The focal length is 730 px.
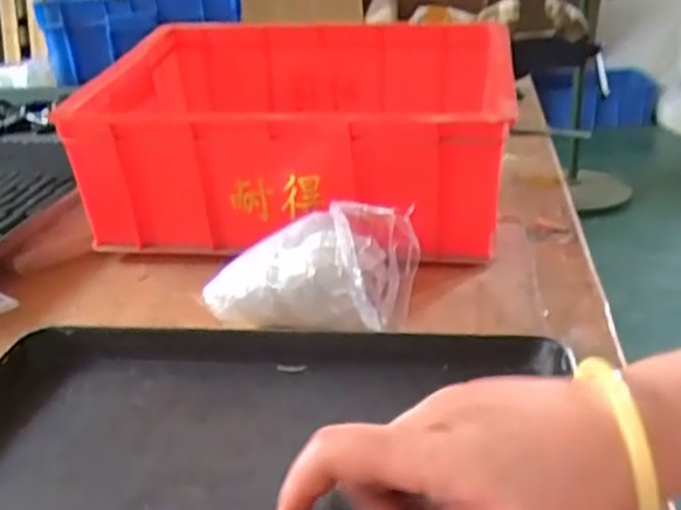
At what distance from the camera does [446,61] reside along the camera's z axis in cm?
84.4

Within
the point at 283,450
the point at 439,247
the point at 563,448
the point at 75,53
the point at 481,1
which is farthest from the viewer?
the point at 481,1

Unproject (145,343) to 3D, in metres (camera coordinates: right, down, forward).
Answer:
(-0.143, 0.065, 0.540)

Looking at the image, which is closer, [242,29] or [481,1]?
[242,29]

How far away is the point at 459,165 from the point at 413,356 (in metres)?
0.19

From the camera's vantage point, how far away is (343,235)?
50.6 centimetres

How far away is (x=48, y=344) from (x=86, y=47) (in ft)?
3.33

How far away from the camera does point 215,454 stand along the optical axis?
44.2 cm

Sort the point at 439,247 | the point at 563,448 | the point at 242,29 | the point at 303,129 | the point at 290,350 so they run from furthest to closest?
the point at 242,29
the point at 439,247
the point at 303,129
the point at 290,350
the point at 563,448

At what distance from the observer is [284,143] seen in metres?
0.61

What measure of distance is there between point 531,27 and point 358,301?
875mm

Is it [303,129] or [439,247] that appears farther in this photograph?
[439,247]

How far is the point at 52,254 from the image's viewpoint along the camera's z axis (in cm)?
69.7

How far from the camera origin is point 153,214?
0.67 meters

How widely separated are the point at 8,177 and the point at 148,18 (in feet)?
2.04

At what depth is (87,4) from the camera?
1.36 metres

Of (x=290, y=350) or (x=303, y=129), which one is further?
(x=303, y=129)

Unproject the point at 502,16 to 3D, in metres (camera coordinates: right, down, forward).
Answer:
(0.256, -0.377, 1.155)

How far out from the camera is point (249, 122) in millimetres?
602

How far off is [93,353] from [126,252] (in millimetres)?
177

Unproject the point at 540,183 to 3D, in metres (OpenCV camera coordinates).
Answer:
(0.239, -0.086, 0.880)

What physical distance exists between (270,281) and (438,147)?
181 mm

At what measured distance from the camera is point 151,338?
0.54 m
